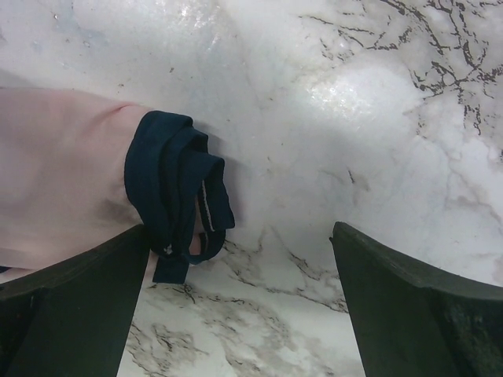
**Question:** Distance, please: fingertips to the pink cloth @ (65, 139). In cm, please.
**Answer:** The gap is 8.6 cm.

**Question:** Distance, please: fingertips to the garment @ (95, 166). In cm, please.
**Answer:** The gap is 7.0 cm.

